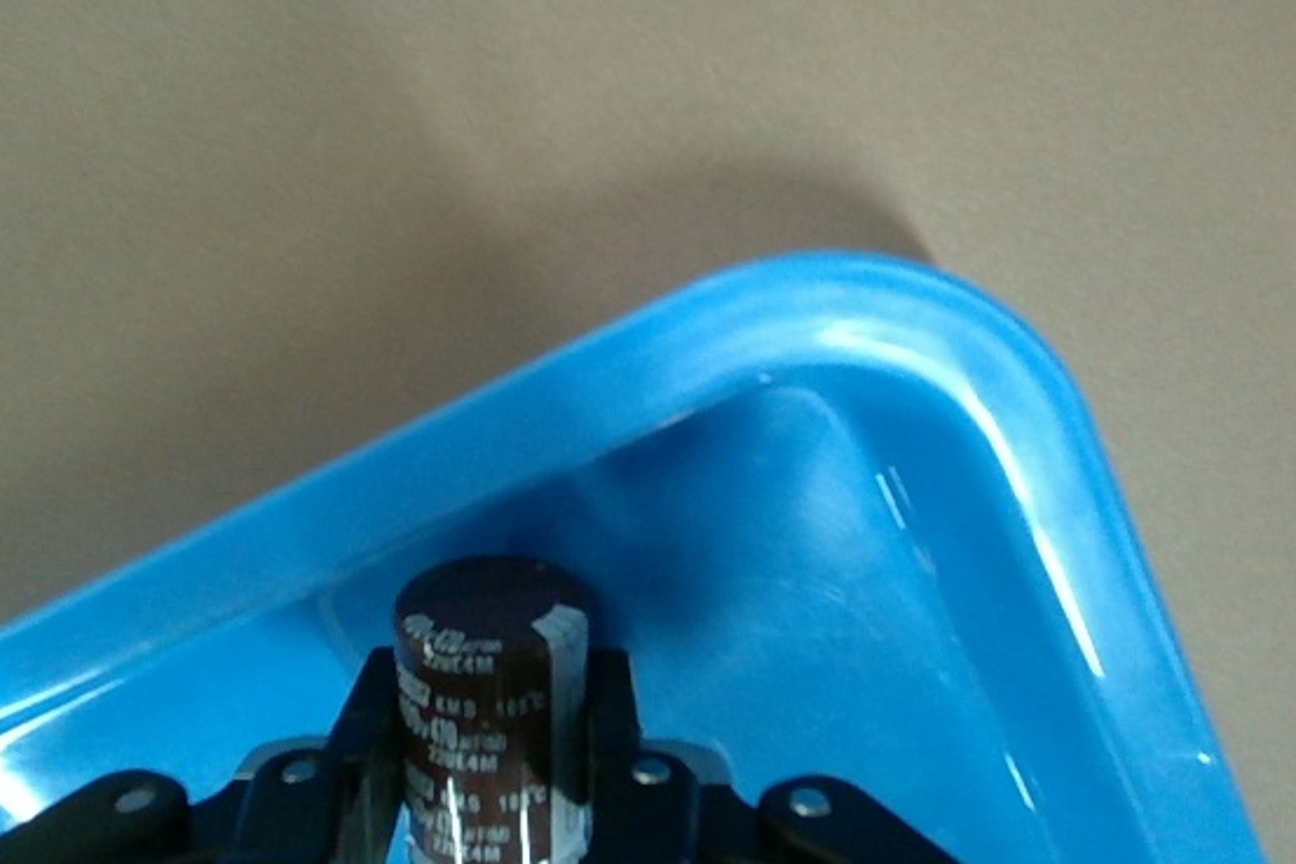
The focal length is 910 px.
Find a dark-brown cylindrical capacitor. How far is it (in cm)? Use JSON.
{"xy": [490, 628], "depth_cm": 12.9}
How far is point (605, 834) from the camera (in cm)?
10.1
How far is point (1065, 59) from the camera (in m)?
0.12
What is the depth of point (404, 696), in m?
0.13
